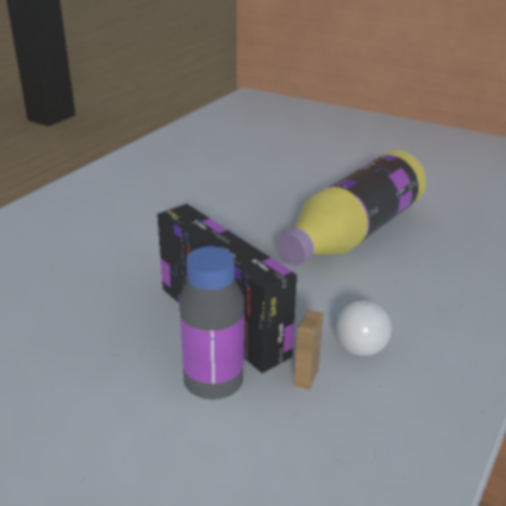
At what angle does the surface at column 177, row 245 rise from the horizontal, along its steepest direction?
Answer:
~90°
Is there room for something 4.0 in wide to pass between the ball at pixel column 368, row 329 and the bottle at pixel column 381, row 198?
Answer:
nope
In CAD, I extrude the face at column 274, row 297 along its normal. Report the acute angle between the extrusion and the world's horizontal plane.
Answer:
~0°
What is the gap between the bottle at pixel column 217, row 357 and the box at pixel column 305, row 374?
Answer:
~1.4 in
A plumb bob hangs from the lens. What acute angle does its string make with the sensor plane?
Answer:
~32°
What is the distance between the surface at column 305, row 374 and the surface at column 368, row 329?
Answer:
~2.2 in
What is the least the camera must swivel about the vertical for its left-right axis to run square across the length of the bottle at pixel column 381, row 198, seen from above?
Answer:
~39°
